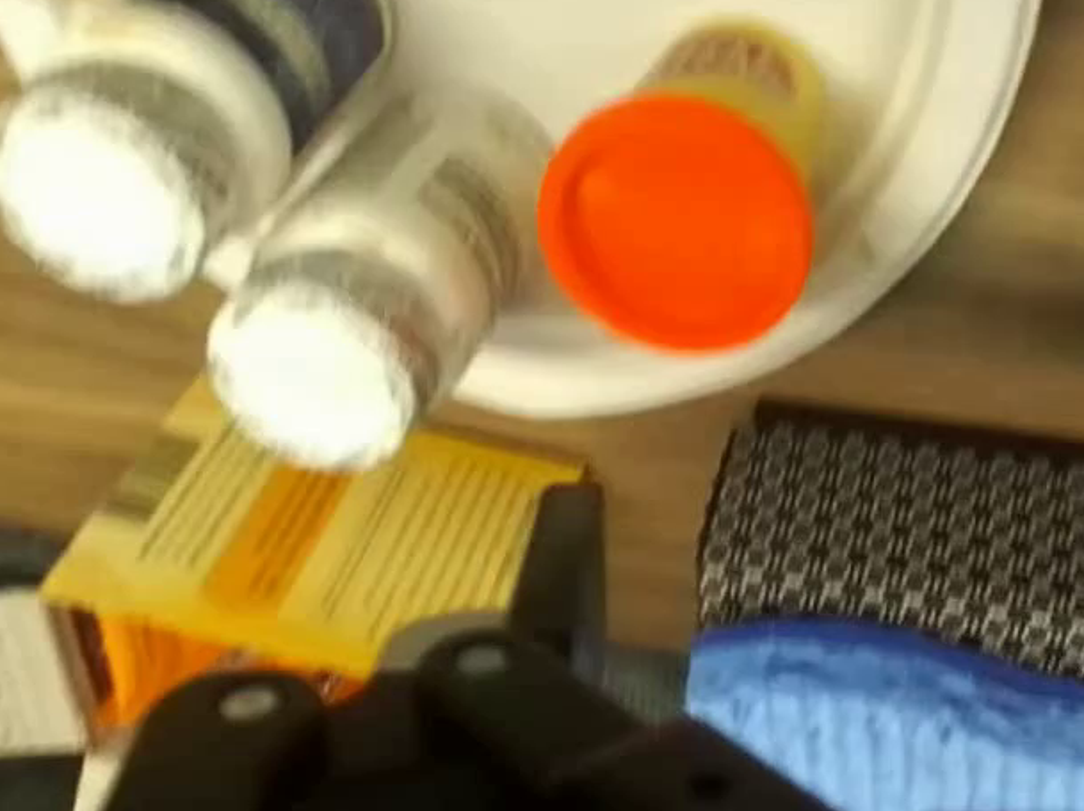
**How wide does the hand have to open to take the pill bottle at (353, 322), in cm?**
4.4

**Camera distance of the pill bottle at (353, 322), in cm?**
22.7

